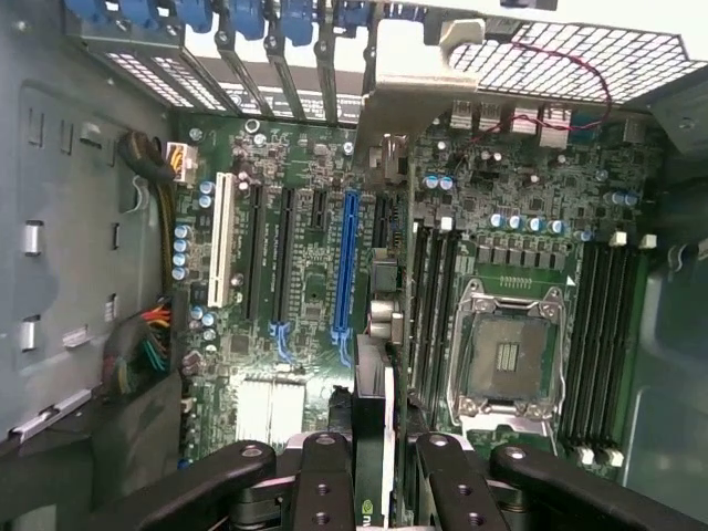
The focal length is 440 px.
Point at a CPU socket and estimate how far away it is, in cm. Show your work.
Location: (505, 367)
Edges: (502, 425), (509, 297)
Span in pixels = √((509 - 502)² + (425 - 297)²) = 128 px
Physical span ≈ 8.7 cm
Distance = focal length × physical span / span in pixels = 440 × 8.7 / 128 = 29.9 cm
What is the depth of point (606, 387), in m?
0.30
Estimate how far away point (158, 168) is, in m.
0.23
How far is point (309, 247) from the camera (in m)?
0.29
